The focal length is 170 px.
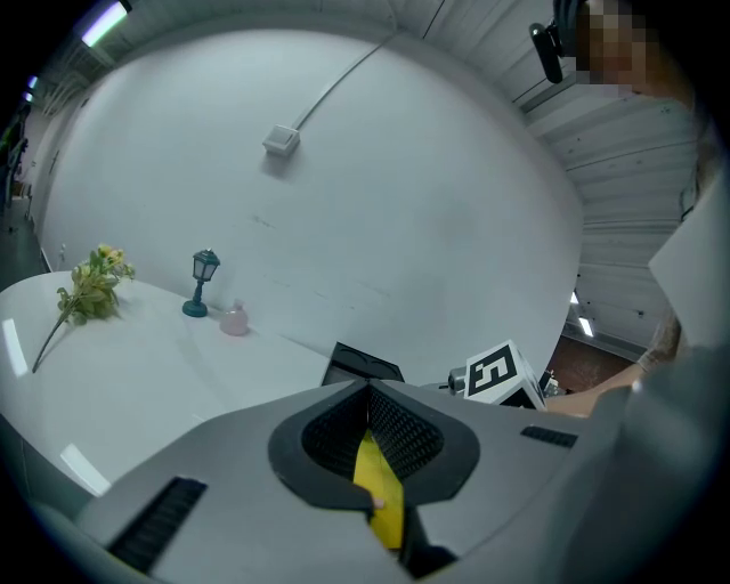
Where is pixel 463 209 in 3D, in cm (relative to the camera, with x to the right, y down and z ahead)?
(38.1, -32.0, 57.6)

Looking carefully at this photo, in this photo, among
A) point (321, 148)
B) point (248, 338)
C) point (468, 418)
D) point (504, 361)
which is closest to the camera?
point (468, 418)

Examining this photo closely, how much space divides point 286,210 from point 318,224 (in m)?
0.11

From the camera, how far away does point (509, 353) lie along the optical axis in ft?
0.46

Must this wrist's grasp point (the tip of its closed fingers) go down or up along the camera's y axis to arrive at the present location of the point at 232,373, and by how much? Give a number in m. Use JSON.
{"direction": "down", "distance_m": 0.114}

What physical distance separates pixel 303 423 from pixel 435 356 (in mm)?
688

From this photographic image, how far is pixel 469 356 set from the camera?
677 mm

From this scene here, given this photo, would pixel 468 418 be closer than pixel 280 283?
Yes

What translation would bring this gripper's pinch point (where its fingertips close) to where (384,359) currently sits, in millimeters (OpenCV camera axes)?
(63, 195, 486)

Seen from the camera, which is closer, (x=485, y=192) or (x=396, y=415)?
(x=396, y=415)

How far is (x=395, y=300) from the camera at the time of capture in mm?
574

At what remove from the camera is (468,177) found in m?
0.56

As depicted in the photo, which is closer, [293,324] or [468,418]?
[468,418]

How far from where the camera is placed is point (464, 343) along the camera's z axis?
2.166ft

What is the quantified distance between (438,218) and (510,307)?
1.893 ft

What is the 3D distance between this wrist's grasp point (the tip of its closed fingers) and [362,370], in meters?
0.32

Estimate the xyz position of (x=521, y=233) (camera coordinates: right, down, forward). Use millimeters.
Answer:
(776, -290, 653)

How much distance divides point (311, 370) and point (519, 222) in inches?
42.49

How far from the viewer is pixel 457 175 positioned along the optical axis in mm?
554

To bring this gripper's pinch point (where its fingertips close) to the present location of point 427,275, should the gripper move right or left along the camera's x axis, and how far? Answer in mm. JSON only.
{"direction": "right", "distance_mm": 210}

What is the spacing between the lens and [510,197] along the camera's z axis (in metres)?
0.61

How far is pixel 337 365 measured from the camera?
0.38 meters

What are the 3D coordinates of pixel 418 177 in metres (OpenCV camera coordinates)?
(0.187, -0.405, 0.529)

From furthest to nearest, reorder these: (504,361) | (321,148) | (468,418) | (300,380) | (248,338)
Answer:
(321,148) → (248,338) → (300,380) → (504,361) → (468,418)

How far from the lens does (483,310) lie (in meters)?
0.66

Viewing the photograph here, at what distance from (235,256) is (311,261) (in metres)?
0.25

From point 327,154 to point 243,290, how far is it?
516 millimetres
